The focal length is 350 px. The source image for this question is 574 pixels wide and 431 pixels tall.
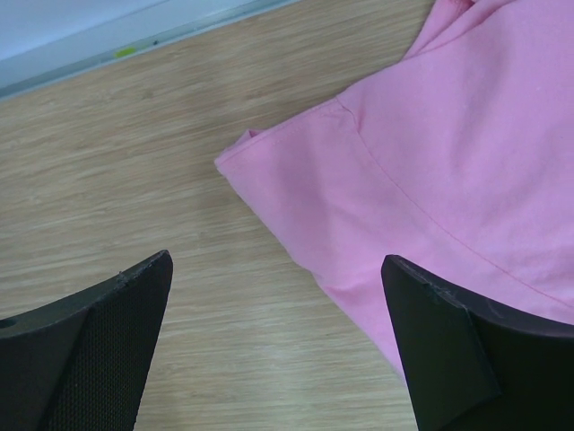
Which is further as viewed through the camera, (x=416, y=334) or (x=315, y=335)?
(x=315, y=335)

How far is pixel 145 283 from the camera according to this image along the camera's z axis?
12.1 cm

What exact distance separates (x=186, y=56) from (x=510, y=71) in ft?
0.708

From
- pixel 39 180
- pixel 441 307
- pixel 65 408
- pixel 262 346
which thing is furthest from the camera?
pixel 39 180

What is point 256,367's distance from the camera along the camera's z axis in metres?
0.269

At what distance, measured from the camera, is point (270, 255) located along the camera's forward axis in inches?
10.13

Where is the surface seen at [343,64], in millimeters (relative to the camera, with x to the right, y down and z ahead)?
(37, -102, 233)

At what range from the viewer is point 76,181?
0.287 metres

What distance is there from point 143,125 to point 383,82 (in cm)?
17.9

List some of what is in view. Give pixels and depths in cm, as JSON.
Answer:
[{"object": "pink t-shirt", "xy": [430, 162], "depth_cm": 22.7}]

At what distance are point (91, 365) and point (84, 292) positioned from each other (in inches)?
0.92

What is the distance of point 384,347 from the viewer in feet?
0.806

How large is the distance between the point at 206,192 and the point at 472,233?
18.6 centimetres

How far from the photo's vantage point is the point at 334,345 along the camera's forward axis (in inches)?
9.99

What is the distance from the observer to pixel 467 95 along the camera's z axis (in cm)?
21.8

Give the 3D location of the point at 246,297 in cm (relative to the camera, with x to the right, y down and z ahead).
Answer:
(-3.1, 6.0, 26.5)

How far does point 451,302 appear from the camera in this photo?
9.3cm

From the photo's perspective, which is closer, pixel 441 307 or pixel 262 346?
pixel 441 307
